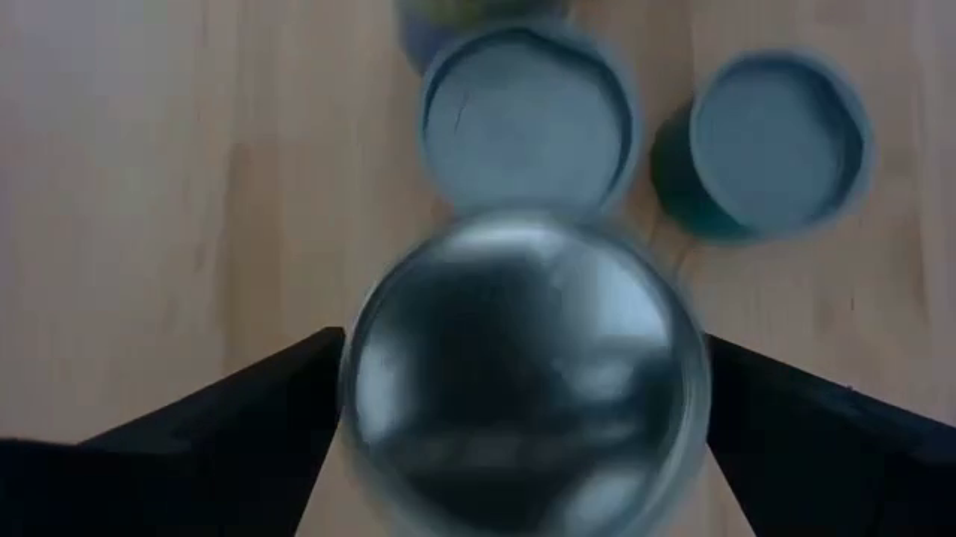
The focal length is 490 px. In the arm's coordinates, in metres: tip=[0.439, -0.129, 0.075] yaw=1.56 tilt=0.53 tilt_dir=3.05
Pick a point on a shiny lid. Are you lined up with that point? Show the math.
Shiny lid: at (523, 366)
Where the gripper would land: (525, 357)
Offset right in the image ≈ -0.003 m
Offset up in the image ≈ -0.002 m
Image right, in the arm's axes = (cos(yaw), sin(yaw)) = (cos(1.56), sin(1.56)) = (0.011, 1.000)
Image up, in the arm's axes = (-sin(yaw), cos(yaw)) = (-1.000, 0.011)
Move = offset right × image right + offset up × image up = -0.003 × (0.011, 1.000) + (-0.002) × (-1.000, 0.011) = (0.002, -0.003) m
Target = tip + move = (0.439, -0.129) + (0.002, -0.003) = (0.441, -0.132) m
Distance to move = √(0.002² + (-0.003)²) = 0.004 m
Lined up (within 0.02 m)? 0.004 < 0.02, so yes
